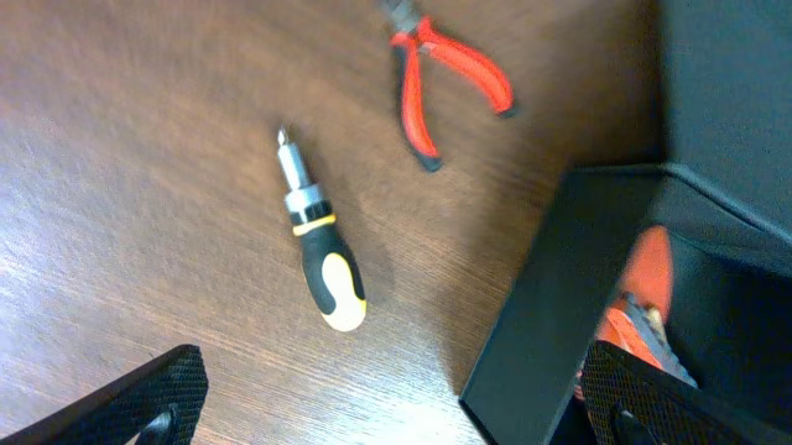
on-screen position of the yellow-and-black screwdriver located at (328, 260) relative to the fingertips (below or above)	above
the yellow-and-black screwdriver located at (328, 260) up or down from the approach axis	down
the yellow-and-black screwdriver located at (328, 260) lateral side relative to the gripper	left
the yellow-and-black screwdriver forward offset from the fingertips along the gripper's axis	11.8 cm
